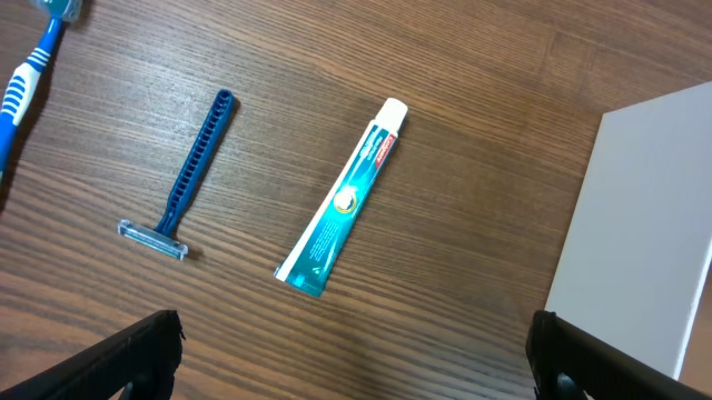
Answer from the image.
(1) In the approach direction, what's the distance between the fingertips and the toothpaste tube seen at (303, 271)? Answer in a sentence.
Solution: Projected onto the approach axis, the distance from the fingertips to the toothpaste tube seen at (303, 271) comes to 5.0 in.
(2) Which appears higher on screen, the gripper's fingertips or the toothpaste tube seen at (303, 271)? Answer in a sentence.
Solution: The toothpaste tube seen at (303, 271) is higher in the image.
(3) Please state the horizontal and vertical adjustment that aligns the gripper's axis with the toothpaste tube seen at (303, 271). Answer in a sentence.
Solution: The sideways and vertical offset from the gripper's axis to the toothpaste tube seen at (303, 271) is 1.4 in left and 3.1 in down.
